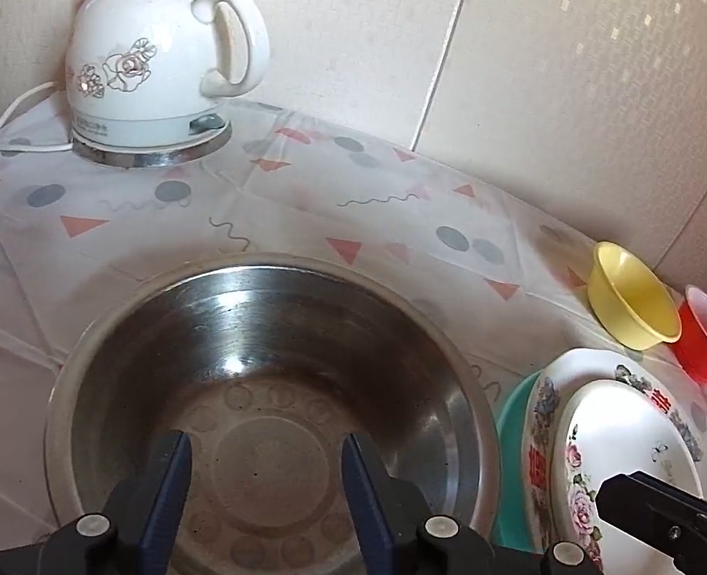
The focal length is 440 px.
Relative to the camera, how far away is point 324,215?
33.4cm

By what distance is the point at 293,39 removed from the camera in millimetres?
401

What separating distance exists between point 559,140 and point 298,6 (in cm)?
31.0

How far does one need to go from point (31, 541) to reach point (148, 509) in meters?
0.12

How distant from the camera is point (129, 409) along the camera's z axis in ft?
0.53

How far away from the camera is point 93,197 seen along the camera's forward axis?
11.08 inches

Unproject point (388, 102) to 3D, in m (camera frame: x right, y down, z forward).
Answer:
(0.044, -0.197, 0.444)

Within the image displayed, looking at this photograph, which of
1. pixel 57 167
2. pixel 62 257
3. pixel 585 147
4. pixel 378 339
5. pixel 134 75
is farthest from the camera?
pixel 585 147

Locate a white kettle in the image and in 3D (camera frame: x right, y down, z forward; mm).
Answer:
(153, 63), at (-137, -170, 270)

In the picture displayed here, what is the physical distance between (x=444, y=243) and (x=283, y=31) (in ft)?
0.88

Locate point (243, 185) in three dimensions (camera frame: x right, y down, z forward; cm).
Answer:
(-8.4, -8.1, 33.3)

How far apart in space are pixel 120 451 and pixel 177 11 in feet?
0.98

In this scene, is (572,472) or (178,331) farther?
(572,472)

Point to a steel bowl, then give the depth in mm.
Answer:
(267, 356), 216 mm

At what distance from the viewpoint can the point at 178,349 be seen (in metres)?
0.19

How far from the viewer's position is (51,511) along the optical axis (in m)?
0.14

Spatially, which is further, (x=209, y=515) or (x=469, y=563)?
(x=209, y=515)

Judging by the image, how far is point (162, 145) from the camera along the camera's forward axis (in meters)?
0.32

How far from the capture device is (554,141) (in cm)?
44.4
